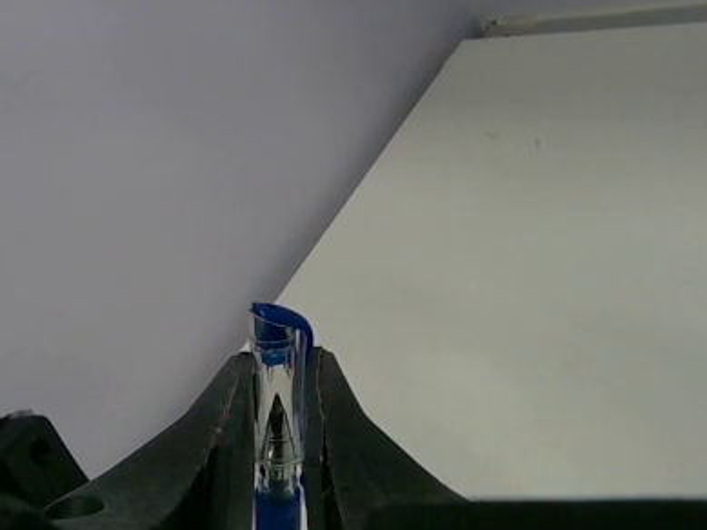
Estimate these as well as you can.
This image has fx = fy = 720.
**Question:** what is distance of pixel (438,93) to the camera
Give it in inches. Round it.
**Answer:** Looks like 30 inches.

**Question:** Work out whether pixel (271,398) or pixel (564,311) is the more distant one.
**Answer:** I think pixel (564,311).

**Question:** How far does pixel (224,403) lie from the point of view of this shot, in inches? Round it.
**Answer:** That's 4 inches.

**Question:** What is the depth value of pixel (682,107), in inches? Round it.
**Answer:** I'd estimate 22 inches.

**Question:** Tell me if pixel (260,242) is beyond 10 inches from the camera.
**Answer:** Yes

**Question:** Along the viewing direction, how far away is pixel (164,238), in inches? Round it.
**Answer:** 25 inches or so.

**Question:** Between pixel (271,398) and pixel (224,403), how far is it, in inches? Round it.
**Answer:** roughly 1 inch

